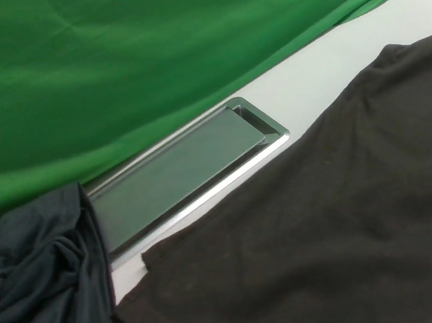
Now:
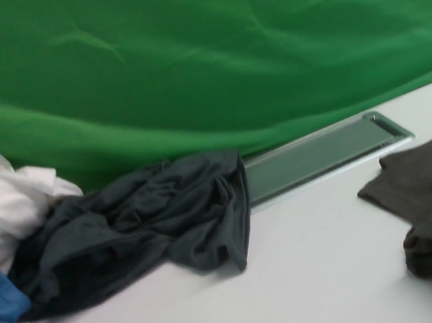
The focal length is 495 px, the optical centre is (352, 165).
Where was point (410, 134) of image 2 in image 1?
[284, 130]
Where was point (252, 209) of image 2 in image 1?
[112, 263]
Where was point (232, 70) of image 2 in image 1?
[44, 88]
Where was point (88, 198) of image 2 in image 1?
out of view
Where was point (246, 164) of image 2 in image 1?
[92, 194]
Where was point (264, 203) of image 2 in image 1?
[128, 251]
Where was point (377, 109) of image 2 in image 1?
[241, 94]
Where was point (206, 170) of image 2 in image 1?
[42, 231]
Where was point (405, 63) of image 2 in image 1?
[264, 33]
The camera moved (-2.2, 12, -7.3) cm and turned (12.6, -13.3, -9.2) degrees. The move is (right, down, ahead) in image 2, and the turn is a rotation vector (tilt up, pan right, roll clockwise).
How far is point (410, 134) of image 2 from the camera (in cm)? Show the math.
Match in image 1: (284, 130)
Lens distortion: small
With the camera's turn undone = (284, 130) rotated by (-12.6, 13.3, 9.2) degrees = (397, 238)
Parallax in y = 238 − 134 = 104 px
Pixels from centre = 238 − 165 = 73 px
Depth = (focal length × move down − pixels from centre × move ahead) / parallax = (495 × 12 − 73 × (-7.3)) / 104 = (5940 − (-532.9)) / 104 = 6472.9 / 104 = 62.2 cm
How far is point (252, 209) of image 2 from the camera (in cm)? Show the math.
Match in image 1: (112, 263)
Lens distortion: small
With the camera's turn undone = (112, 263) rotated by (-12.6, 13.3, 9.2) degrees = (211, 338)
Parallax in y = 338 − 209 = 129 px
Pixels from centre = 338 − 165 = 173 px
Depth = (focal length × move down − pixels from centre × move ahead) / parallax = (495 × 12 − 173 × (-7.3)) / 129 = (5940 − (-1262.9)) / 129 = 7202.9 / 129 = 55.8 cm
